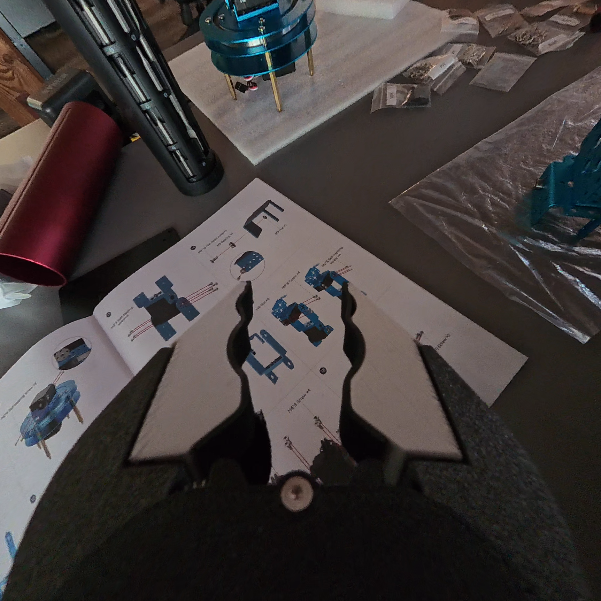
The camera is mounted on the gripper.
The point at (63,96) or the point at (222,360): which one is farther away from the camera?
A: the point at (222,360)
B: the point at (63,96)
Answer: B
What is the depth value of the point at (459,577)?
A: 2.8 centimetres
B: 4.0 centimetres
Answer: B
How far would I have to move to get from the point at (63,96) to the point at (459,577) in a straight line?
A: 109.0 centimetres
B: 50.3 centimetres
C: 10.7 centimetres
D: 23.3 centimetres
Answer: B
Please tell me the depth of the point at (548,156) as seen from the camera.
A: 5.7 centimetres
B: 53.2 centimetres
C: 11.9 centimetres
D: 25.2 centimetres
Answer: D
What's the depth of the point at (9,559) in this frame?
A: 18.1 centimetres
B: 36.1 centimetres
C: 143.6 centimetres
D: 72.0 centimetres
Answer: A
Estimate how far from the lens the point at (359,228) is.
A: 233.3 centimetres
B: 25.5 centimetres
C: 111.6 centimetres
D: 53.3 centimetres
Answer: B
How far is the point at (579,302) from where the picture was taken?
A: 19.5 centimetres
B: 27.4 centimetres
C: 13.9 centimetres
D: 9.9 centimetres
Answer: A
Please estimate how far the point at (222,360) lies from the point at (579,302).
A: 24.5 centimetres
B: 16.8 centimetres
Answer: A
